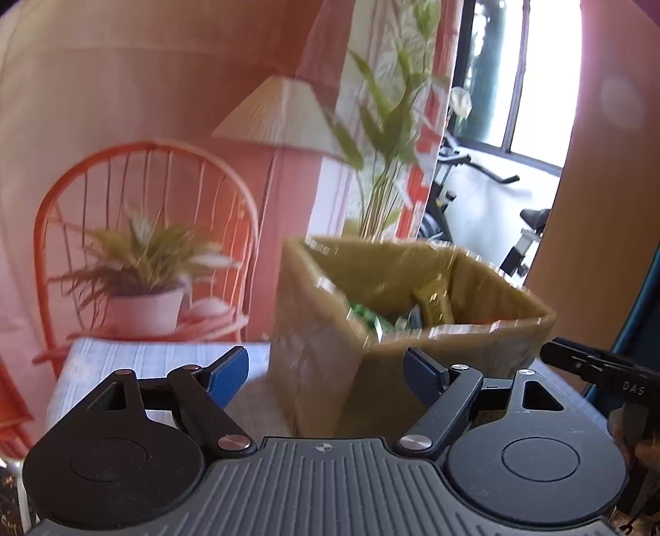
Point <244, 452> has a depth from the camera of 0.057 meters.
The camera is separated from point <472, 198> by 1.528 meters.
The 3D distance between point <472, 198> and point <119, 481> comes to 1.785 meters.
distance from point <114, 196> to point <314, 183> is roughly 0.365 meters
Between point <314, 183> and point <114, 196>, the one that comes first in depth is point <114, 196>.
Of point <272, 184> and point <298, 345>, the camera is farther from point <272, 184>.
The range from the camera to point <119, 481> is 0.040 meters.
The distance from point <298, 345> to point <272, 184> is 0.333 meters.
